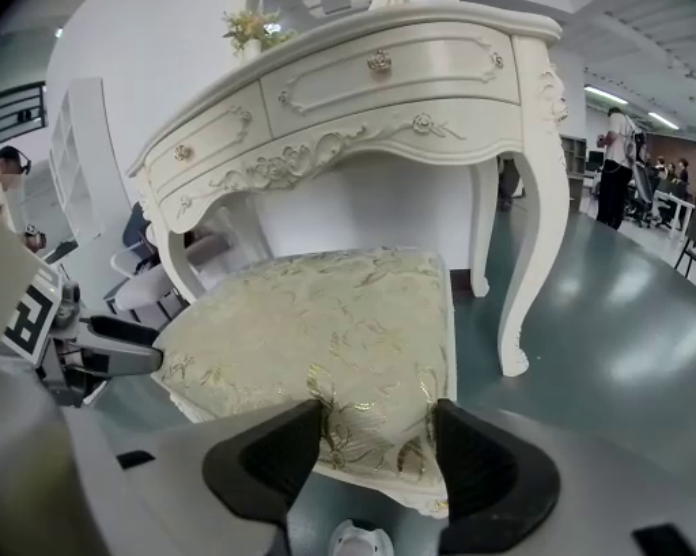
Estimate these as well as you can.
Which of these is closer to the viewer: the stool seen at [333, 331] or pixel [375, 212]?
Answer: The stool seen at [333, 331]
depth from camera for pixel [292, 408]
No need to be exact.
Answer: 8 centimeters
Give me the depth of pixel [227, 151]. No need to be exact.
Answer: 34 centimeters
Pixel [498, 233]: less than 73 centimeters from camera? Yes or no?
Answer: No
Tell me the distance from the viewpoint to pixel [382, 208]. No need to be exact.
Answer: 74 centimeters
